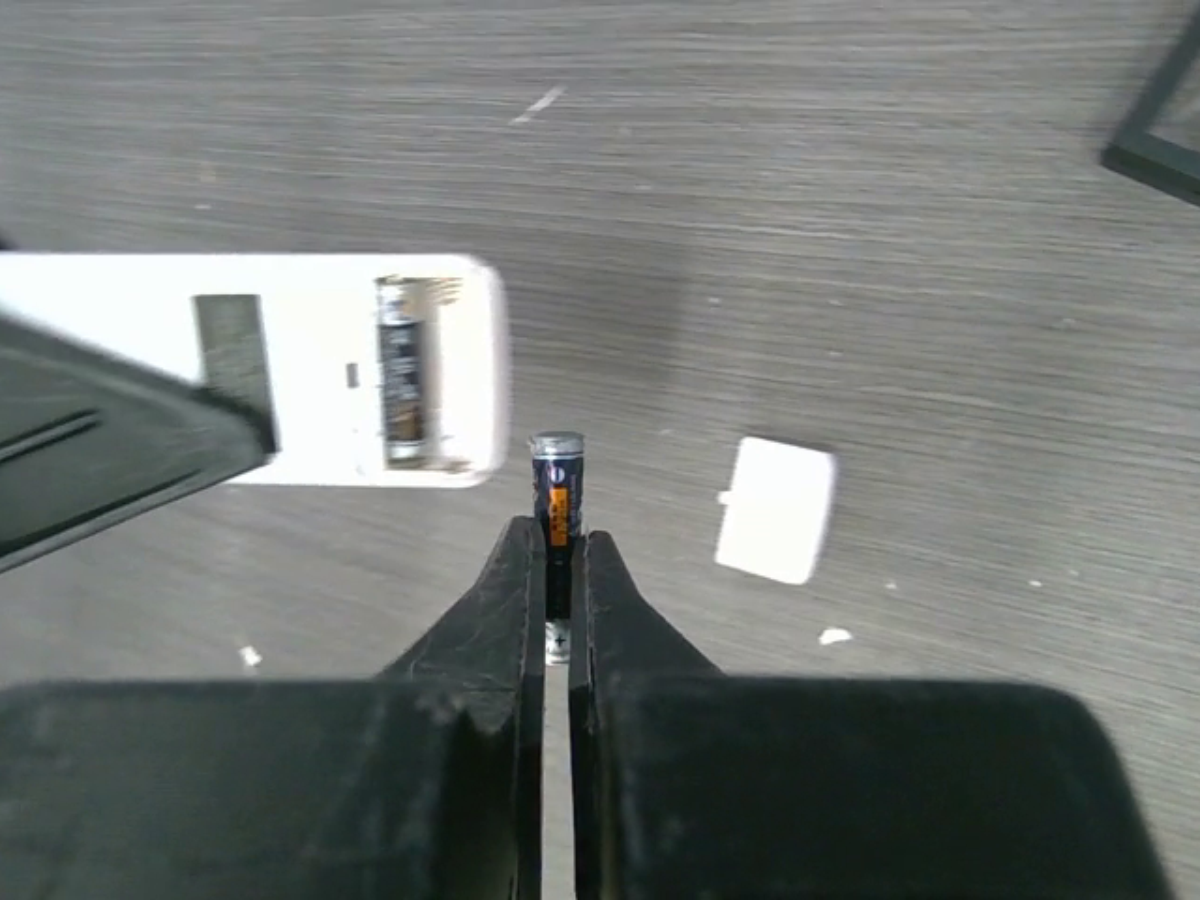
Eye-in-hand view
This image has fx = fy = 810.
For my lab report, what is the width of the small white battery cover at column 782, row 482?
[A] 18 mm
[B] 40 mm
B
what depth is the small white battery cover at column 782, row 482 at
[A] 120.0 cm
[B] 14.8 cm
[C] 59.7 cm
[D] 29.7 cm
D
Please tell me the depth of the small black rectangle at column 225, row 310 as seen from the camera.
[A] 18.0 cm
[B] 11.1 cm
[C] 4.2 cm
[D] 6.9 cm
A
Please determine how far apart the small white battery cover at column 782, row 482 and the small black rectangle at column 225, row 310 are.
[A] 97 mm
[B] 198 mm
B
